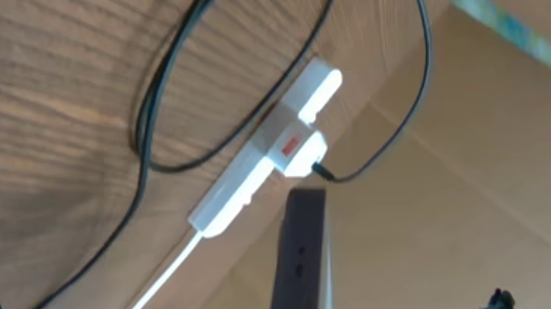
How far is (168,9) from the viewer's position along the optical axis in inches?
9.45

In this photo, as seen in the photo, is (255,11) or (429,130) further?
(429,130)

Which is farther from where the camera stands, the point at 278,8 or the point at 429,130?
the point at 429,130

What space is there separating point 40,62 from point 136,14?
0.164 feet

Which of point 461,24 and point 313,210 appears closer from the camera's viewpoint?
point 313,210

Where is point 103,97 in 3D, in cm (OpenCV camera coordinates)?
(-8.7, -2.9, 24.4)

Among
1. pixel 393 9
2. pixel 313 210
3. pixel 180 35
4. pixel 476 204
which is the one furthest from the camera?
pixel 476 204

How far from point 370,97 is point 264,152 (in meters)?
0.41

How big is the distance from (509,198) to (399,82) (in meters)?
0.25

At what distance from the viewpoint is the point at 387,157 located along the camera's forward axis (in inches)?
32.62

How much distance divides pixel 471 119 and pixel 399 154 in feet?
0.41

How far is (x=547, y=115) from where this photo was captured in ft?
2.54

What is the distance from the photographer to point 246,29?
319 millimetres

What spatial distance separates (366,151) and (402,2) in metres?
0.31

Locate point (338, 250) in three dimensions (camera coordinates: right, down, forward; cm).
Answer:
(10.6, 16.3, 83.3)

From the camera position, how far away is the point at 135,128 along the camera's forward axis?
282 millimetres

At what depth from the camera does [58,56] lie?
200 mm

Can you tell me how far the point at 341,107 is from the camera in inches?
28.07

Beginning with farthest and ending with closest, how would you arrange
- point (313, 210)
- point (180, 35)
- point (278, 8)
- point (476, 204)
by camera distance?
point (476, 204)
point (278, 8)
point (180, 35)
point (313, 210)

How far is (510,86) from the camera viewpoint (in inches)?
31.16

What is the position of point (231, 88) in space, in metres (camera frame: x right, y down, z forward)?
(-0.033, -0.049, 0.363)

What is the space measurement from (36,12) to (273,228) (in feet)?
2.37

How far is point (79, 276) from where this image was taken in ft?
1.17
